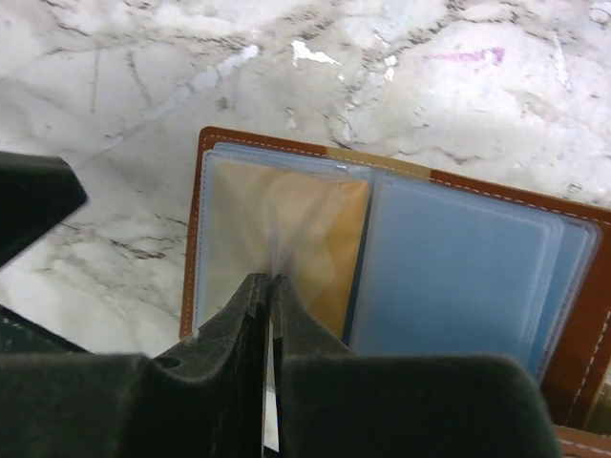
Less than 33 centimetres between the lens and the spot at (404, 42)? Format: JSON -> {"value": true}
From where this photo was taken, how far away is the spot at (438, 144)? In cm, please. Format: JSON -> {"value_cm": 15.6}
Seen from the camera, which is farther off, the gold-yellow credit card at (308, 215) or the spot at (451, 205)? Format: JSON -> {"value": "gold-yellow credit card at (308, 215)"}
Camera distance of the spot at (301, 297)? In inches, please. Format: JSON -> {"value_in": 5.7}
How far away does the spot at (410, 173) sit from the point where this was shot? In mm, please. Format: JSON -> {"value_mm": 131}
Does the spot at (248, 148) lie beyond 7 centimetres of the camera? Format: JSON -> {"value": true}
